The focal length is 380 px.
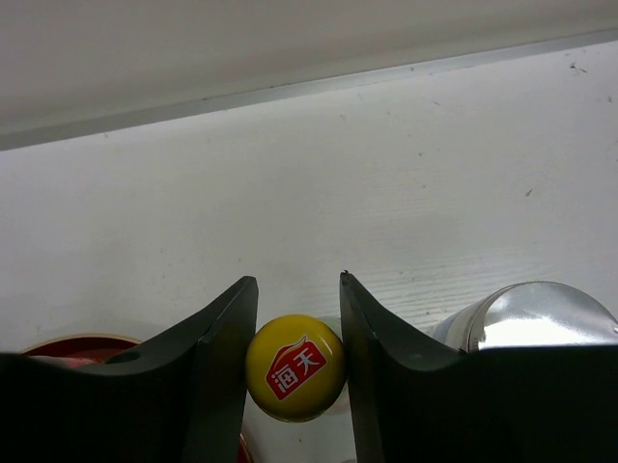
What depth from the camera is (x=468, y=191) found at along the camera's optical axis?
0.329m

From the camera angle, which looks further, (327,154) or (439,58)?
(439,58)

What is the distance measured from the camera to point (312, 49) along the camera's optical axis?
36.6cm

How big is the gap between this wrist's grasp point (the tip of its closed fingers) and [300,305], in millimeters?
170

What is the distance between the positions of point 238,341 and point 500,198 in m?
0.289

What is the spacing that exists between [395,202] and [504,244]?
3.76 inches

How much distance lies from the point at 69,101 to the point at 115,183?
0.121 meters

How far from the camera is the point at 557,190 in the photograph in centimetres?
31.9

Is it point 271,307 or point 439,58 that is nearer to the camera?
point 271,307

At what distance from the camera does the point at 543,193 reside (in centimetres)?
32.0

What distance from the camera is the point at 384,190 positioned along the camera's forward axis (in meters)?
0.339

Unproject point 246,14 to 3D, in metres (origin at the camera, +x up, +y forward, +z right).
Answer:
(0.190, 0.324, -0.055)

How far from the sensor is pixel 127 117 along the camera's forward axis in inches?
16.05

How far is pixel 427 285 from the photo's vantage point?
30.7 centimetres

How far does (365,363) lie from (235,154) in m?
0.322

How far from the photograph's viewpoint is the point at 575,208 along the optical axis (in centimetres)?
31.2

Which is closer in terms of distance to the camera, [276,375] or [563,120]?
[276,375]

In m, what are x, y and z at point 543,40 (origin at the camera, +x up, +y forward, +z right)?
(0.194, 0.373, 0.231)

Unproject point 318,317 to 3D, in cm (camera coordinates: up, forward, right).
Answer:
(-6.7, 30.9, 0.6)

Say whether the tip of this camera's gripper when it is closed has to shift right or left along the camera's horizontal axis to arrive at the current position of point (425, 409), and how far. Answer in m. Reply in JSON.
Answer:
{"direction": "right", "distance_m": 0.020}

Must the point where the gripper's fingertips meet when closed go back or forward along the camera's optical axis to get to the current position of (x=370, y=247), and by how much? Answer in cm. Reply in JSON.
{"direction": "forward", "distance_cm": 17.4}

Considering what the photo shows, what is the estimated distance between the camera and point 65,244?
1.189 ft

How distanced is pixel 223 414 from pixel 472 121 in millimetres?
346

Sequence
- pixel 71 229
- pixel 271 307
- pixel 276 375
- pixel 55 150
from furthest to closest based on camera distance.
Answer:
pixel 55 150 → pixel 71 229 → pixel 271 307 → pixel 276 375

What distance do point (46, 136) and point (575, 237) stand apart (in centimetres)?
53.0

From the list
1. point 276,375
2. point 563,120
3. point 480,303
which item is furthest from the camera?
point 563,120

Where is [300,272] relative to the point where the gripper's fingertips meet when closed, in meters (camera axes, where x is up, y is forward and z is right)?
(-0.013, 0.175, -0.003)
